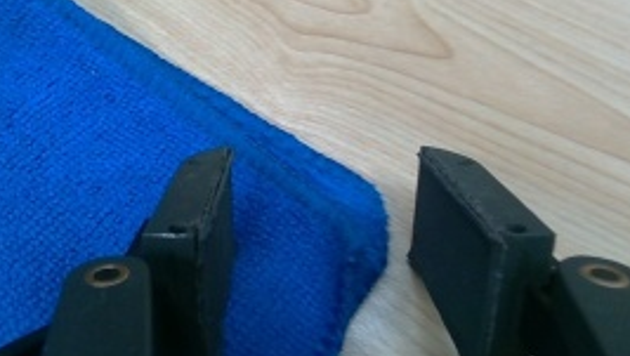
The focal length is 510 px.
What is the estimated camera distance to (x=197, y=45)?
0.439ft

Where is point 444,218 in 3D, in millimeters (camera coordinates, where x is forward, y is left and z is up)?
(81, -20, -6)

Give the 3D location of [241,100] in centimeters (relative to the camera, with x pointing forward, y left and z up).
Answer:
(12.7, 1.8, 2.0)

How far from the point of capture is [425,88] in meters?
0.129

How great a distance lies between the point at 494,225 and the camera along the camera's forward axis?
69 mm

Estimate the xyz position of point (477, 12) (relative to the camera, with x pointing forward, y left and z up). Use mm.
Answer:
(138, -43, 44)

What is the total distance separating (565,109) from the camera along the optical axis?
12.6 cm

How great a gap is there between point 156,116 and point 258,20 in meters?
0.048

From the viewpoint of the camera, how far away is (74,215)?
0.310 feet

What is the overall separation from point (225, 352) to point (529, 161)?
80mm

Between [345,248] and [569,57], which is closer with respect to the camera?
[345,248]

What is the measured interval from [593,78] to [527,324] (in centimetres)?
8.4

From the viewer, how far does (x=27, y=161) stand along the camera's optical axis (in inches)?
3.86

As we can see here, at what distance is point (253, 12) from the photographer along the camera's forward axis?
0.454 ft

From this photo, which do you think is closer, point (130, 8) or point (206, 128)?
point (206, 128)

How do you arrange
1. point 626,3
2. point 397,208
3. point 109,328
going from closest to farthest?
point 109,328 → point 397,208 → point 626,3

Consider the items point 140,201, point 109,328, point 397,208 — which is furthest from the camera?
point 397,208

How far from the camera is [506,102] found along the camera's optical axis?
0.127 metres

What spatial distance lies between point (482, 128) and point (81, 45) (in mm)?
96

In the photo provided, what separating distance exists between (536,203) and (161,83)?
8.7 cm

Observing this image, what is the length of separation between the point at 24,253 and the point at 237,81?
0.209 feet

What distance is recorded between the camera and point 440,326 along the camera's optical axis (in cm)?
10.7

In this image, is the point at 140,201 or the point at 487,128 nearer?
the point at 140,201
